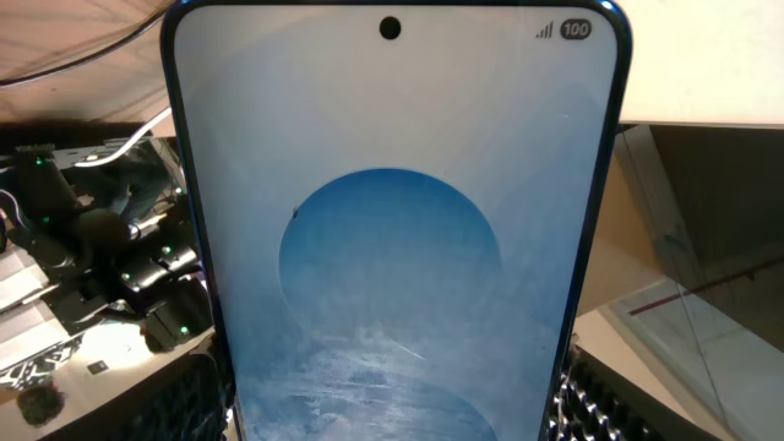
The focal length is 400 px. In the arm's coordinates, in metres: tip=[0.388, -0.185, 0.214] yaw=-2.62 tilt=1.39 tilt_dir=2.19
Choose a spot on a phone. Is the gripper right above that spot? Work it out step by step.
Phone: pixel (396, 128)
Going straight down, the gripper lands at: (391, 361)
Offset right in the picture ≈ 0.026 m
Offset up in the picture ≈ 0.011 m
Picture right, in the arm's axes = (cos(yaw), sin(yaw)) = (cos(-2.62), sin(-2.62)) = (-0.867, -0.498)
Picture up, in the arm's axes = (-sin(yaw), cos(yaw)) = (0.498, -0.867)
Move = offset right × picture right + offset up × picture up = 0.026 × (-0.867, -0.498) + 0.011 × (0.498, -0.867) = (-0.017, -0.022) m
New position = tip + move = (0.388, -0.185) + (-0.017, -0.022) = (0.371, -0.207) m
Length of the move = √((-0.017)² + (-0.022)²) = 0.028 m
Lined up (within 0.02 m)? 0.028 ≥ 0.02, so no
